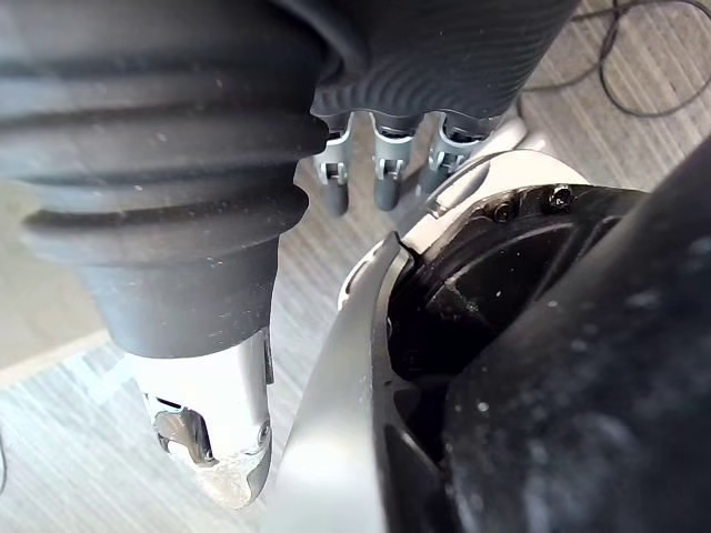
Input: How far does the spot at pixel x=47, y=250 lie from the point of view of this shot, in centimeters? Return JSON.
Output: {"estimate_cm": 4.6}
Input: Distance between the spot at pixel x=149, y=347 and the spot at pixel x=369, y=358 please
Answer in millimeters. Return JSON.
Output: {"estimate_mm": 38}
